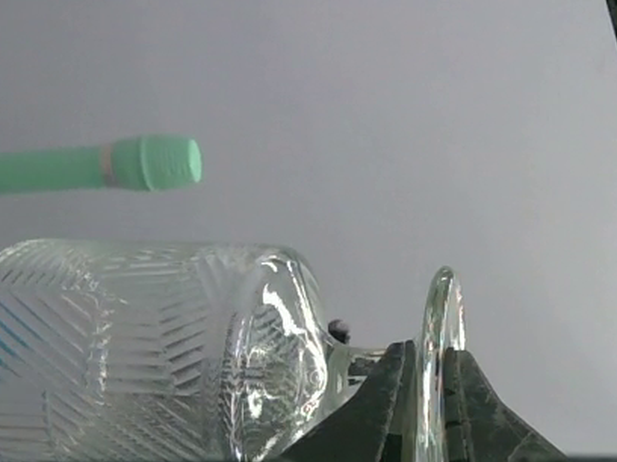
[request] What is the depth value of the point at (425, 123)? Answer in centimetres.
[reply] approx. 83.8 centimeters
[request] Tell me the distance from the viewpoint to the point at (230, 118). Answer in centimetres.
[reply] approx. 84.9 centimeters
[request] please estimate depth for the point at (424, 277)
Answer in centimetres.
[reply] approx. 83.3 centimeters
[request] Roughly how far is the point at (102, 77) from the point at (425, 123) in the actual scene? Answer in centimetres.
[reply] approx. 39.5 centimeters
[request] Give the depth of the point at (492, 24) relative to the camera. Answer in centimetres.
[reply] approx. 83.9 centimeters
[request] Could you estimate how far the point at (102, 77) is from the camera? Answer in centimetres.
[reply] approx. 85.7 centimeters
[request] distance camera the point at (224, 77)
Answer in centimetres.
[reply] approx. 85.1 centimeters
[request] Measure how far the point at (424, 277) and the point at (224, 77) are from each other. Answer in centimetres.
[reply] approx. 35.0 centimeters
